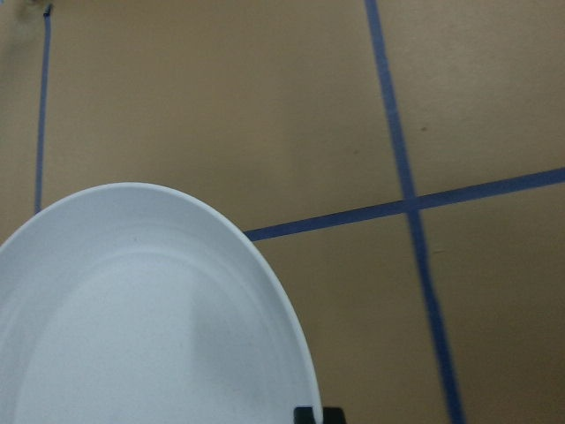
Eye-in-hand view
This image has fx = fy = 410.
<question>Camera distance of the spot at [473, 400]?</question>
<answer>Depth: 26.5 centimetres.</answer>
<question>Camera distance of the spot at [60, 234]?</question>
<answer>Depth: 20.9 centimetres.</answer>
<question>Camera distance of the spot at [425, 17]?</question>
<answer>Depth: 33.6 centimetres.</answer>
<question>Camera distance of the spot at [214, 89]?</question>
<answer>Depth: 40.0 centimetres.</answer>
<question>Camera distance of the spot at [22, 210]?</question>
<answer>Depth: 46.4 centimetres.</answer>
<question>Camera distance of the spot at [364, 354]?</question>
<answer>Depth: 29.7 centimetres.</answer>
